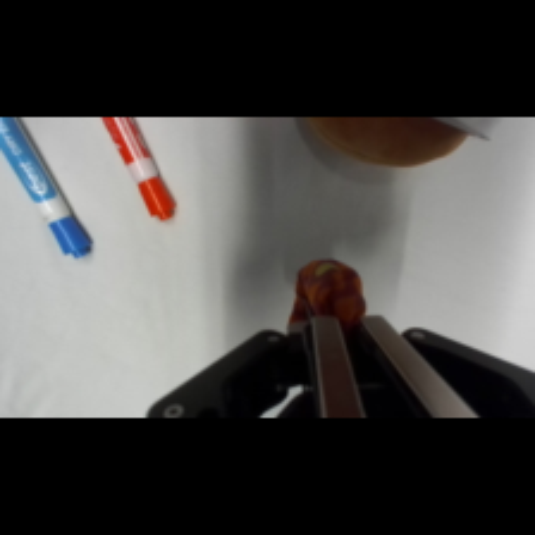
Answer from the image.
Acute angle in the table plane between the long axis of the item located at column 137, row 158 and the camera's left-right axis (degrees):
68
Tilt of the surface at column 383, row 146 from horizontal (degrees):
45
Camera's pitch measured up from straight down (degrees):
17
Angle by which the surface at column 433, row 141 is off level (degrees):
33
